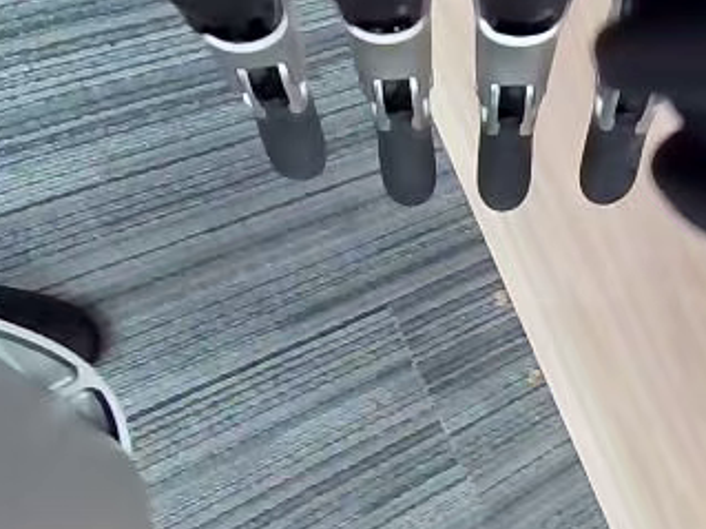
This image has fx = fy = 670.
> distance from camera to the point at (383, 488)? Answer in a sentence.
I'd estimate 0.596 metres.
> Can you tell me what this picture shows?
Dark-tipped robotic fingers reach in from the top over a striped grey-blue carpet and a pale wooden surface, with a grey and black object at the lower left.
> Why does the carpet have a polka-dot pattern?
The carpet actually has a streaky striped pattern, not polka dots.
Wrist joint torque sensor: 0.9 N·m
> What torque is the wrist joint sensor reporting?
The wrist joint sensor reports a torque of 0.9 N·m.
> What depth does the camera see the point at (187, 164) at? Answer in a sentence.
It's 0.614 metres away.
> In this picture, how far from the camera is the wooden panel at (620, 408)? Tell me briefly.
About 0.595 metres from the camera.
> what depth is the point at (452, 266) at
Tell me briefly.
Roughly 0.645 metres.
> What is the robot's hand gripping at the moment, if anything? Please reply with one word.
Nothing
